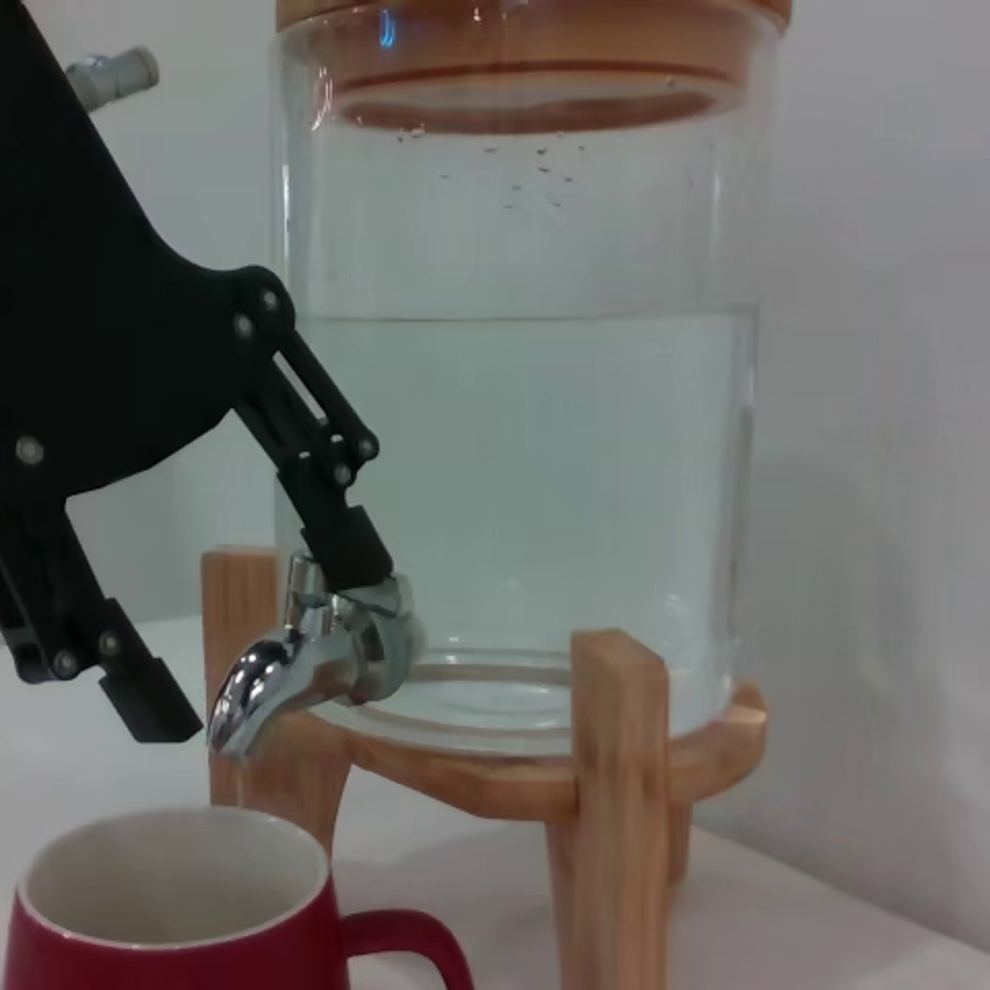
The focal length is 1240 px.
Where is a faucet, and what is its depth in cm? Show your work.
Location: (345, 648)
Edge pixels: (260, 637), (376, 700)
Span in pixels = √((376 - 260)² + (700 - 637)²) = 132 px
True span ≈ 4.2 cm
Distance from the camera = focal length × true span / span in pixels = 1240 × 4.2 / 132 = 39.5 cm
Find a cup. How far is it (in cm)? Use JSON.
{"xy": [213, 898], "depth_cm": 38.2}
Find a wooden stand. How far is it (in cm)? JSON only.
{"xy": [611, 803], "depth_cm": 34.1}
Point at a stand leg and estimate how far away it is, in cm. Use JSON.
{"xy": [615, 949], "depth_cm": 34.4}
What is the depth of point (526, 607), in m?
0.367
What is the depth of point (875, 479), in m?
0.493
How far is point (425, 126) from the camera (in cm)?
35.0
